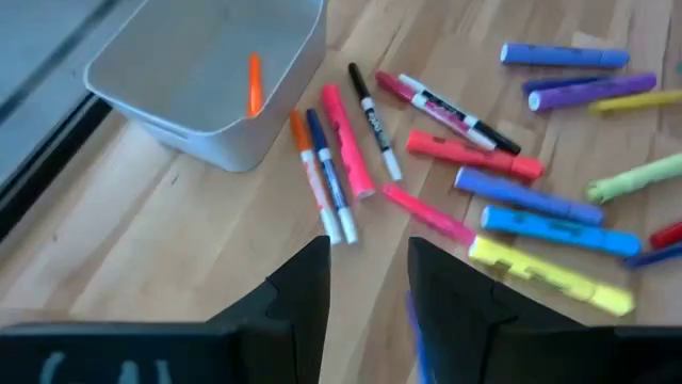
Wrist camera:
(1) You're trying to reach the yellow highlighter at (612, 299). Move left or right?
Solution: right
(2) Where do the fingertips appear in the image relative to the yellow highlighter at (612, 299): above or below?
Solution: above
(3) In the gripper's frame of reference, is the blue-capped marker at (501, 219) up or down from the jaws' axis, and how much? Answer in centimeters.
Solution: 5.9 cm down
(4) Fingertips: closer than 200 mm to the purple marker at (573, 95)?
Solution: no
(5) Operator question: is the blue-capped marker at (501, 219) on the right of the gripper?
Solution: yes
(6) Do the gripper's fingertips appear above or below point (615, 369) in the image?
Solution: above
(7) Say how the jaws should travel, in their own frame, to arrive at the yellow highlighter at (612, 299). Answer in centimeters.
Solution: 19.0 cm to the right, then 10.4 cm down, then 11.8 cm forward
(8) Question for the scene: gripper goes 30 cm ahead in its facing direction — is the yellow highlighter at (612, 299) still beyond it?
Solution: no
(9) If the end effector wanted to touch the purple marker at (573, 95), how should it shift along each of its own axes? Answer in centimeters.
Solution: 20.7 cm to the right, then 3.4 cm up, then 24.1 cm forward
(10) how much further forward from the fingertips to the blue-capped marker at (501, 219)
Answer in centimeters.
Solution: about 16.2 cm
